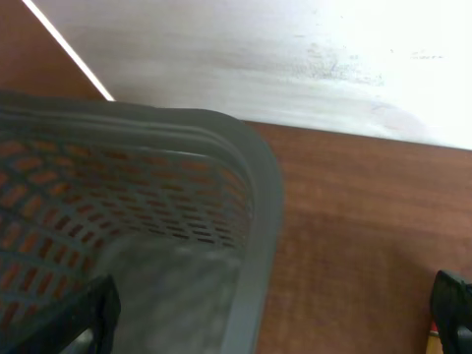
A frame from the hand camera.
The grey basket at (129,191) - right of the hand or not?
no
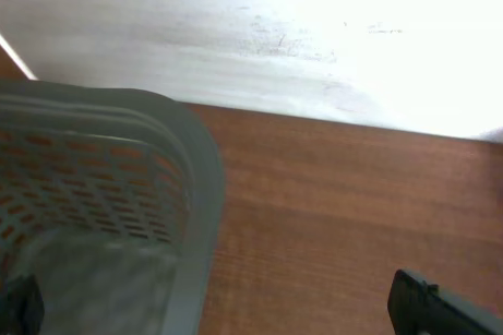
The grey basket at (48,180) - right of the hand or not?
no
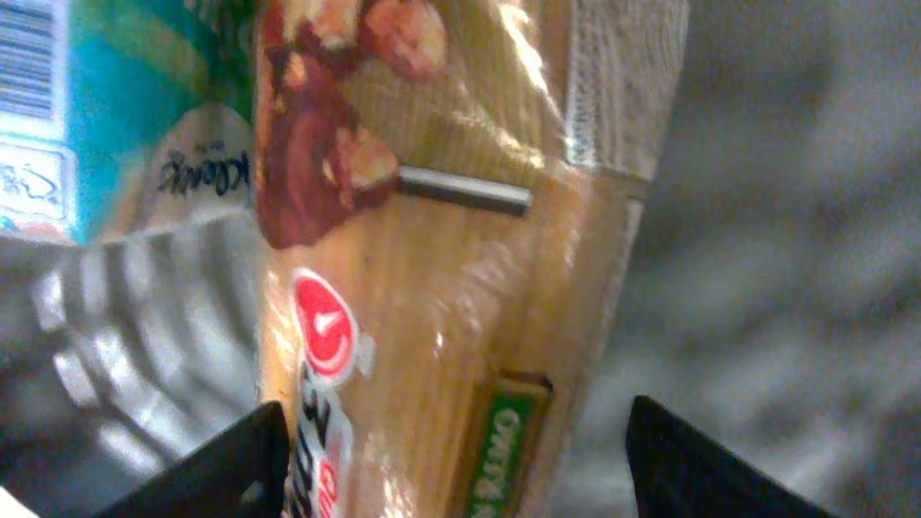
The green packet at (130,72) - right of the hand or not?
no
